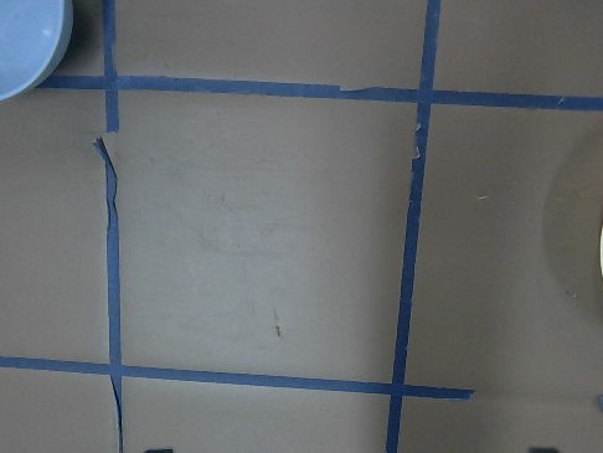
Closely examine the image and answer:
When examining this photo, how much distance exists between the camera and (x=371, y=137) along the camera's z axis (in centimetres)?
44.5

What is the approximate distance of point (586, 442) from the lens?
0.475m

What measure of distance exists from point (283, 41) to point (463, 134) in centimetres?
15.2

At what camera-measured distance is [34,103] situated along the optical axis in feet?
1.490

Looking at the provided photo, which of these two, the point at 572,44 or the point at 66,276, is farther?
the point at 66,276

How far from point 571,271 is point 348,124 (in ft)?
0.691

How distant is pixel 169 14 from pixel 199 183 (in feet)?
0.416

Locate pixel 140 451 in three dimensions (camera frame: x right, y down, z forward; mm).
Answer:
(-142, 198, 499)

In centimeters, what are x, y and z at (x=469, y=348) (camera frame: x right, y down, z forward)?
(13.8, 10.0, 46.8)

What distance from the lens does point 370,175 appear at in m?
0.450

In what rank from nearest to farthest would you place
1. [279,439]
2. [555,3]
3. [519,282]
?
[555,3]
[519,282]
[279,439]

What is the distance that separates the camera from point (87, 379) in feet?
1.607

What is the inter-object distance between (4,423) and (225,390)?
0.202 meters

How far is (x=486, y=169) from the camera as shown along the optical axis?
444mm

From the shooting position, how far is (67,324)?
48.3cm

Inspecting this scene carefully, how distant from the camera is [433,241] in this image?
45.5 centimetres

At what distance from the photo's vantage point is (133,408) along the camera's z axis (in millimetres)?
492

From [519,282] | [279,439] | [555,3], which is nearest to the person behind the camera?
[555,3]

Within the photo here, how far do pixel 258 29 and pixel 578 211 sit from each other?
28.1 cm

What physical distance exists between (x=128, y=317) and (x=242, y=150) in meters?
0.169

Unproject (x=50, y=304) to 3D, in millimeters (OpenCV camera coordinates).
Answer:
(-211, 66, 481)

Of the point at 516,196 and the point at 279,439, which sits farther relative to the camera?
the point at 279,439
